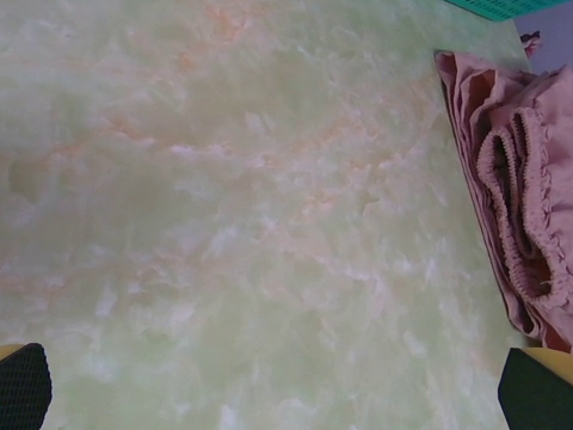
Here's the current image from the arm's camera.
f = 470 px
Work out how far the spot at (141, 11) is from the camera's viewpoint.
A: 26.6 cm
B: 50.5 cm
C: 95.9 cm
A
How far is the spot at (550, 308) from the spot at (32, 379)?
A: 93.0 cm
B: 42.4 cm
B
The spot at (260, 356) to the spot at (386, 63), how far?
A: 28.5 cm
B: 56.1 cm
A
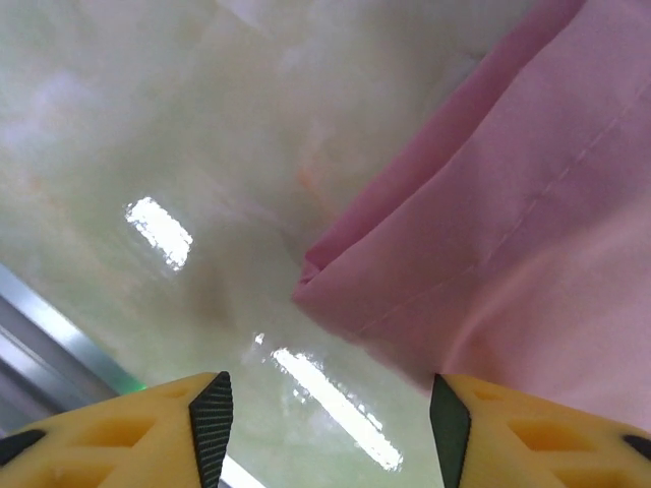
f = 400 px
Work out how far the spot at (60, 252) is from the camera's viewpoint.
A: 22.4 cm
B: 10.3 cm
B
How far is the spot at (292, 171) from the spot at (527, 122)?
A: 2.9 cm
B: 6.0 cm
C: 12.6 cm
B
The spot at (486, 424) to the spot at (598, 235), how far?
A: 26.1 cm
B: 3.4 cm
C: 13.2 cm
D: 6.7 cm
D
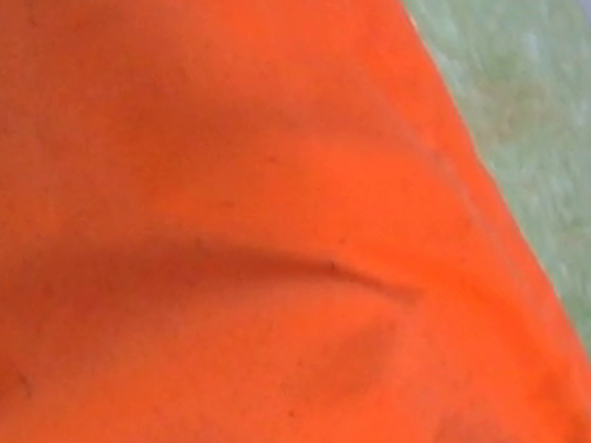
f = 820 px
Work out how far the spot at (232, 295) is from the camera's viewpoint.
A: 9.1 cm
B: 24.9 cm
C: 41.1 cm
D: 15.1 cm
B
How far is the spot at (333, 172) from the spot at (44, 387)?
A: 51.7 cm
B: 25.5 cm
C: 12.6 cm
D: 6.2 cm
C
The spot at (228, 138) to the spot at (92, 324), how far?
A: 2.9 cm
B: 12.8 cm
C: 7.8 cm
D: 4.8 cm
C
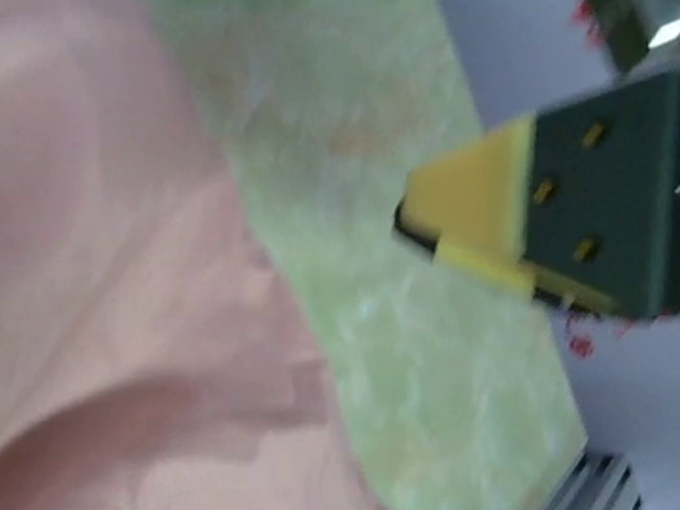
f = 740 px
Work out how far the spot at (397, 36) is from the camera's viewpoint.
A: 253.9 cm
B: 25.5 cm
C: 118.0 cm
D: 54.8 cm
D
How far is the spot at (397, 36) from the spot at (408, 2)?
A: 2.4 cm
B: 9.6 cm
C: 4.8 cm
C
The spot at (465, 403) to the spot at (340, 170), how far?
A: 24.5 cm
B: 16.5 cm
B
